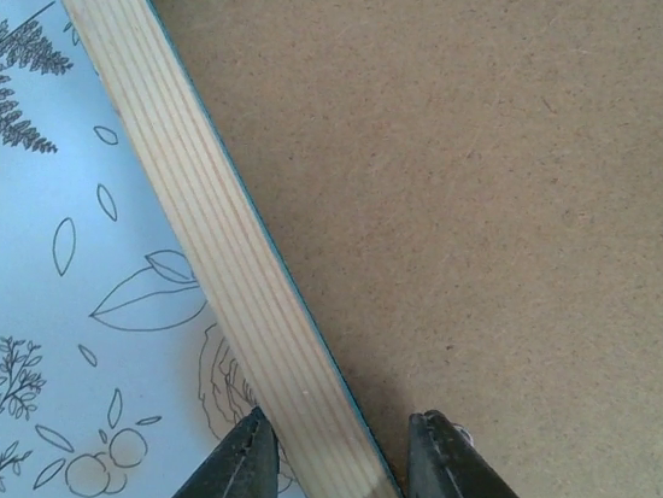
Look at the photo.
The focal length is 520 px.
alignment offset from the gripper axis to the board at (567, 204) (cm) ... 4.7 right / 3.5 up
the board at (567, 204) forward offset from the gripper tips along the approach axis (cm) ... 3.1
